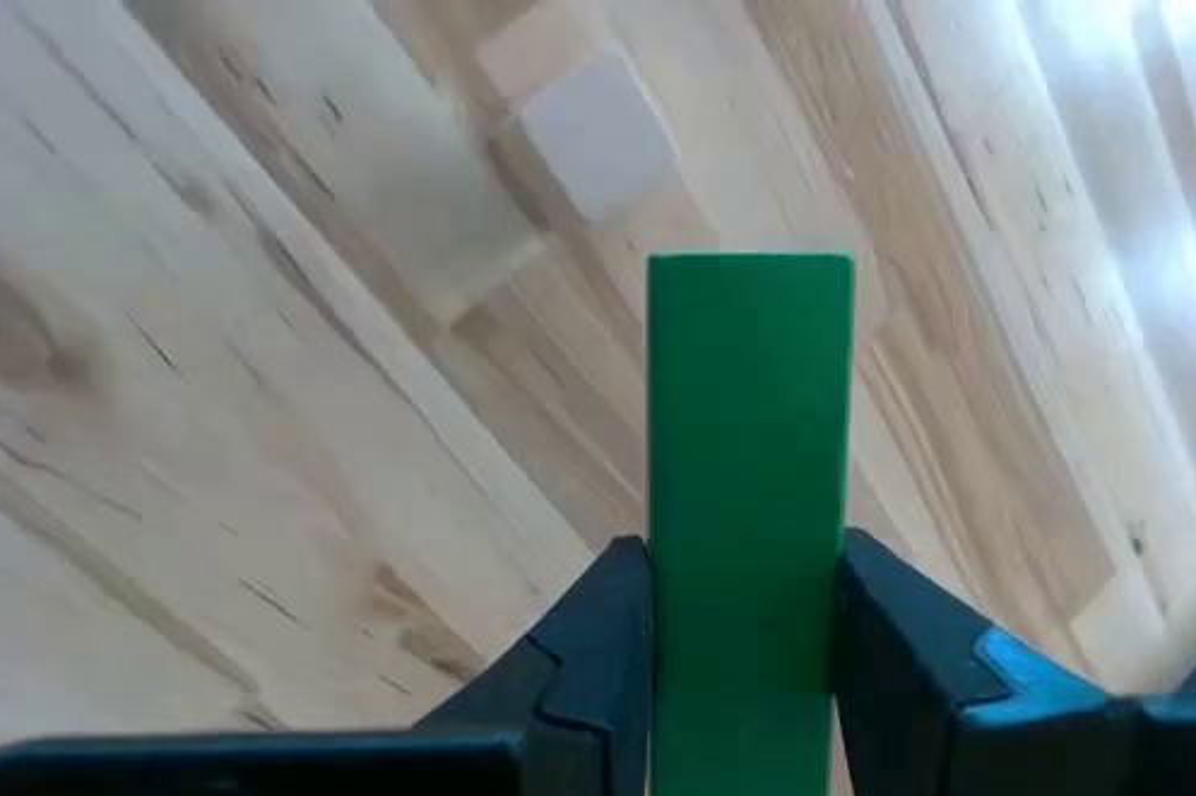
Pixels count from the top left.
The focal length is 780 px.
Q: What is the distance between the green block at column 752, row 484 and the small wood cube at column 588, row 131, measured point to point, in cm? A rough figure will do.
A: 15
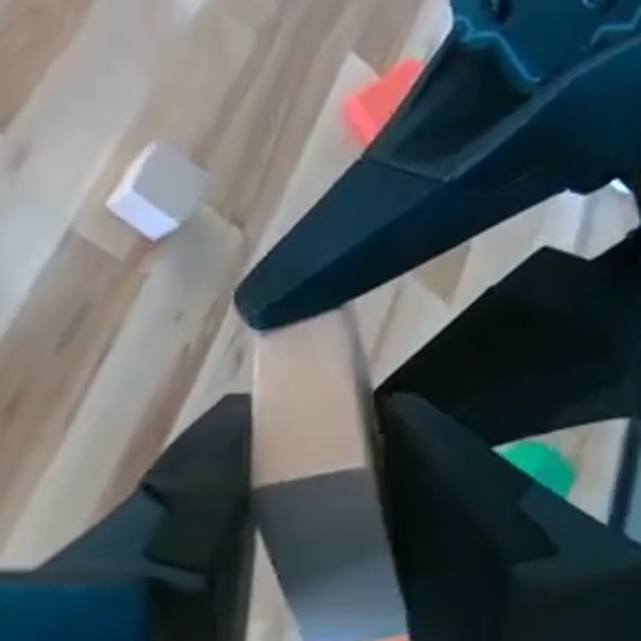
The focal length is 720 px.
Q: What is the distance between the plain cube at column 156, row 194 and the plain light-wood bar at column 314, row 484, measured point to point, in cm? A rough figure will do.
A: 25
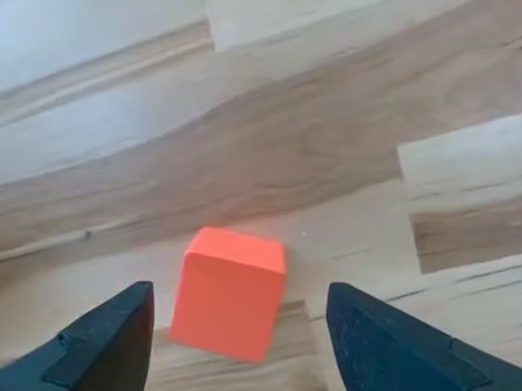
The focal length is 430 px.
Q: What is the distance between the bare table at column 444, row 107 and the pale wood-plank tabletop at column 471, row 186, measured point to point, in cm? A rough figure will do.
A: 3
